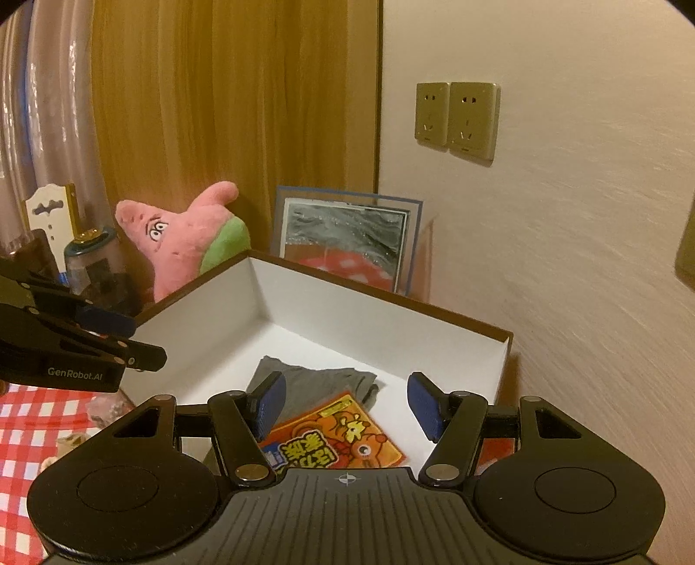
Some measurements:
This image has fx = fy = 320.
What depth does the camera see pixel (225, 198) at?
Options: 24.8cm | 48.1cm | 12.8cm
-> 48.1cm
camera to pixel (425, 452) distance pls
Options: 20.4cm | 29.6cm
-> 29.6cm
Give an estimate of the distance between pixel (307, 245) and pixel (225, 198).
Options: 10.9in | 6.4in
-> 6.4in
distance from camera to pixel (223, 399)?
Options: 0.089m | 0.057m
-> 0.089m
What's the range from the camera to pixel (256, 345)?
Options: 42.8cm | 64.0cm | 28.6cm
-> 42.8cm
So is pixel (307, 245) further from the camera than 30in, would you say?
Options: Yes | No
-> No
